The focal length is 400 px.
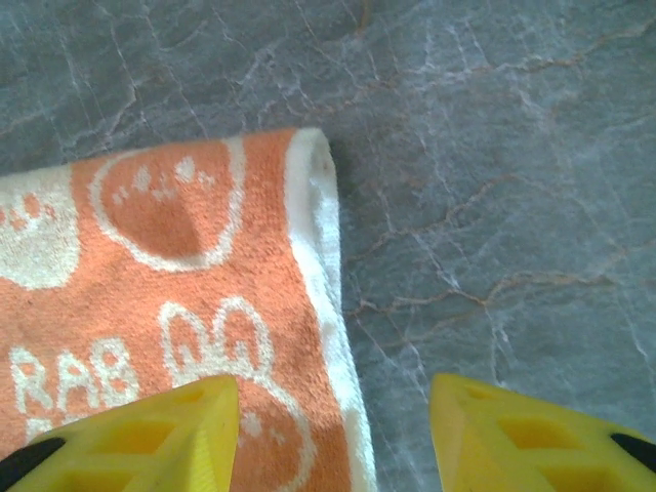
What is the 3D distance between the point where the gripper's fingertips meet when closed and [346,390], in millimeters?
14

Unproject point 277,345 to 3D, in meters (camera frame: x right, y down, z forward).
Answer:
(-0.015, 0.028, 0.110)

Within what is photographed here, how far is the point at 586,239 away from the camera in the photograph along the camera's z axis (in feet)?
0.324

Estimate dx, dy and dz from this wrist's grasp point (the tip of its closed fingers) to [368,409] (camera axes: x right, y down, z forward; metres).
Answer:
(0.011, 0.015, 0.027)

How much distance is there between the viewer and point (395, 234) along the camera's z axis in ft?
0.368

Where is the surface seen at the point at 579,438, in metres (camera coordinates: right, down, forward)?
(0.039, 0.031, 0.063)

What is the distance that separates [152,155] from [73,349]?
7.0cm

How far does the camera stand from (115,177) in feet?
0.374

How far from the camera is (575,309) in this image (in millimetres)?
101

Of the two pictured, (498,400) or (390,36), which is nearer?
(498,400)

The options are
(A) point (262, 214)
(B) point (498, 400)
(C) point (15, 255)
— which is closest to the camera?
(B) point (498, 400)

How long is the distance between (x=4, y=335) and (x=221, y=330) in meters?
0.081

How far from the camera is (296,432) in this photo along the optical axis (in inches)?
4.42

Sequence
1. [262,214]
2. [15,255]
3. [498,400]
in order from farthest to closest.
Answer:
[15,255], [262,214], [498,400]

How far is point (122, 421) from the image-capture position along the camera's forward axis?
70 mm

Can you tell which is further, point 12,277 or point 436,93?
point 12,277

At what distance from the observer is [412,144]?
0.355ft

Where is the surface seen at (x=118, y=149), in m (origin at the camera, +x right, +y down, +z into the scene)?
(-0.073, -0.032, 0.136)

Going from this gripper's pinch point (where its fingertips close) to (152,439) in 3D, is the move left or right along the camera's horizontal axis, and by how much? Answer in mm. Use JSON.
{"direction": "left", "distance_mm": 33}

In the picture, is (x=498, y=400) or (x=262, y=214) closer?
(x=498, y=400)

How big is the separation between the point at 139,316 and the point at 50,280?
32 millimetres

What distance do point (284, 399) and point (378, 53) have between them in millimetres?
99

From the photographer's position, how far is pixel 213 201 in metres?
0.106

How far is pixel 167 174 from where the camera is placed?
10.9 cm

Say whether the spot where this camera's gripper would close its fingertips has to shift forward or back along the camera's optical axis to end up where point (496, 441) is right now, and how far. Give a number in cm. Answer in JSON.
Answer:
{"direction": "back", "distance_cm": 3.1}

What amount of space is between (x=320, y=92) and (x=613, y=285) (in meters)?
0.092
